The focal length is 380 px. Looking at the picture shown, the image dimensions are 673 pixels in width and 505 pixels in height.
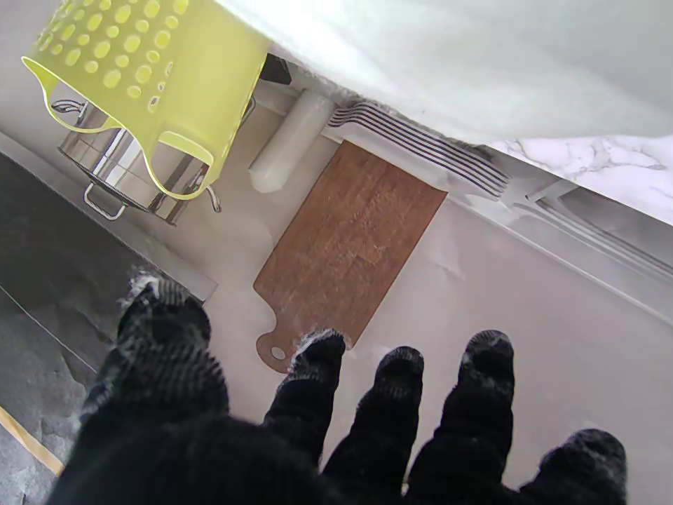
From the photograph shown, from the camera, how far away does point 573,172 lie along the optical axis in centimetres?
37.7

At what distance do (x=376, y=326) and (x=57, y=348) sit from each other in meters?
0.47

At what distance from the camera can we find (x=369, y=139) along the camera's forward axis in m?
0.51

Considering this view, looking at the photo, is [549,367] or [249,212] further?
[249,212]

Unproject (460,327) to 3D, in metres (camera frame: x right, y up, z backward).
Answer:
(0.153, -0.092, -0.463)

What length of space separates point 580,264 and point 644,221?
0.266 ft

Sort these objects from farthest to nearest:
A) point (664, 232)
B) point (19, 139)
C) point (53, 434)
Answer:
1. point (19, 139)
2. point (53, 434)
3. point (664, 232)

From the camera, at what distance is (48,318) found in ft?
1.89

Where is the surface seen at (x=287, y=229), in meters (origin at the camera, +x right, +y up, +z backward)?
(-0.065, 0.030, -0.525)

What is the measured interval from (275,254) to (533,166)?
0.34 meters

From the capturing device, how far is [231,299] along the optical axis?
0.53 metres

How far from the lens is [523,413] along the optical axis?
17.26 inches

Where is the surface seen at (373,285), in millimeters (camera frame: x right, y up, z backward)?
(48, -43, -491)

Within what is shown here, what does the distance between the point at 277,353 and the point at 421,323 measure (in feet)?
0.63

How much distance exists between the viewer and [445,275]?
474 mm

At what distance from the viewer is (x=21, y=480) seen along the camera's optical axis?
54.9 cm

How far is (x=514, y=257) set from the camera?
1.511 feet

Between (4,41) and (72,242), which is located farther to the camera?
(4,41)

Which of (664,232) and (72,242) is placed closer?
(664,232)

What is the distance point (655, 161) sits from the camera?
0.957 ft

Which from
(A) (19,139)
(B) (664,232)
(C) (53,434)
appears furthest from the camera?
(A) (19,139)

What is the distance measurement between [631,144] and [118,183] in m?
0.65

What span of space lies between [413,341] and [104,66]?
1.379 ft
